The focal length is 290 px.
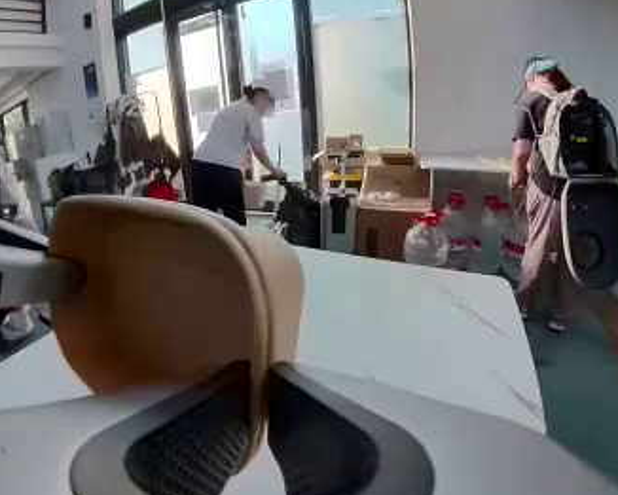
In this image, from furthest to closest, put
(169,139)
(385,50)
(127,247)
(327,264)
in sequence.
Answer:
1. (169,139)
2. (385,50)
3. (327,264)
4. (127,247)

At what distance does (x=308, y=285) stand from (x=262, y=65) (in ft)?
9.031

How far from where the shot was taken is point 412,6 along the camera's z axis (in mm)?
1764

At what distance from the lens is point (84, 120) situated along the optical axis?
2.955 m

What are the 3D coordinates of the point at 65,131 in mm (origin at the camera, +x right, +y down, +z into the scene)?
(-3578, -1697, 3118)

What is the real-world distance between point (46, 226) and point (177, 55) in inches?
112.02

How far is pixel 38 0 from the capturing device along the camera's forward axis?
2.075 metres

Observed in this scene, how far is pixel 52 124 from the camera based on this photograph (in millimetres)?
3016

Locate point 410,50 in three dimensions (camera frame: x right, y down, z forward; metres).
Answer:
(0.896, -1.609, 2.053)

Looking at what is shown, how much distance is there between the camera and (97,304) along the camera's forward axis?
6.37 inches

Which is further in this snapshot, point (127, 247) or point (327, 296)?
point (327, 296)

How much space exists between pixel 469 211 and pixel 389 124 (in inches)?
43.20

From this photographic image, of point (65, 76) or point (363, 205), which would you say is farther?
point (65, 76)

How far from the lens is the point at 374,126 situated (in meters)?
2.492

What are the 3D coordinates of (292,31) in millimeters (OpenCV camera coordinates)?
(-92, -2030, 2280)

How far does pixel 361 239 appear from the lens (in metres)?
1.914

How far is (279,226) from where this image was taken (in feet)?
6.735

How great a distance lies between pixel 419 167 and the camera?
2010 mm

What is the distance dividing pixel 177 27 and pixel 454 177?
320.8 centimetres

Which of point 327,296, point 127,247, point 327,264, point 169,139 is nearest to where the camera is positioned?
point 127,247

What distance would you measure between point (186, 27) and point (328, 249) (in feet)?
9.432

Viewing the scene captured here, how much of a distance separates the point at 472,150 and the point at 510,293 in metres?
2.057

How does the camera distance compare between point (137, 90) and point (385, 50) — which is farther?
point (137, 90)
